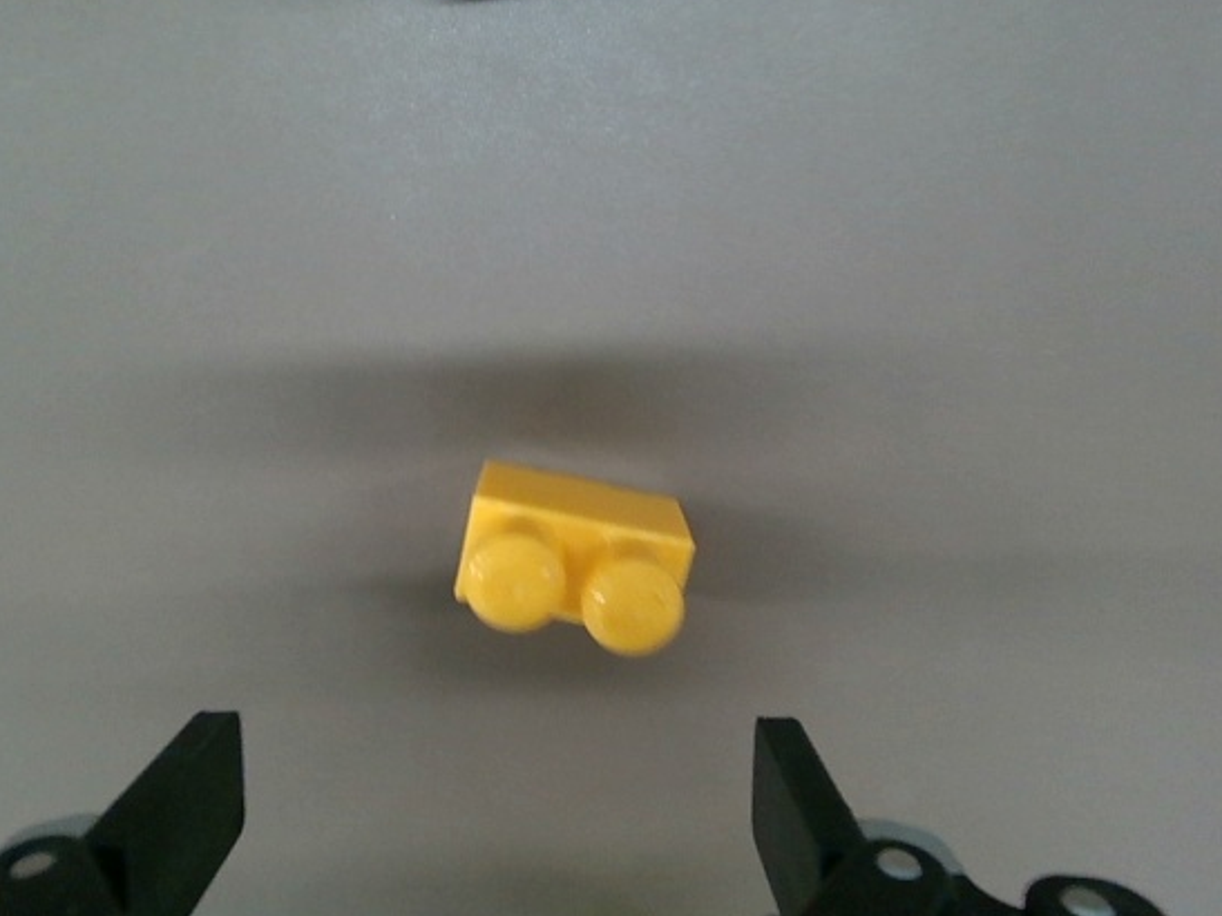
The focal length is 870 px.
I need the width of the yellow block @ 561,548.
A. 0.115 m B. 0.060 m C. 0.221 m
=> B. 0.060 m
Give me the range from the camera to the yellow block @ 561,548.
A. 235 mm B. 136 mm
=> A. 235 mm
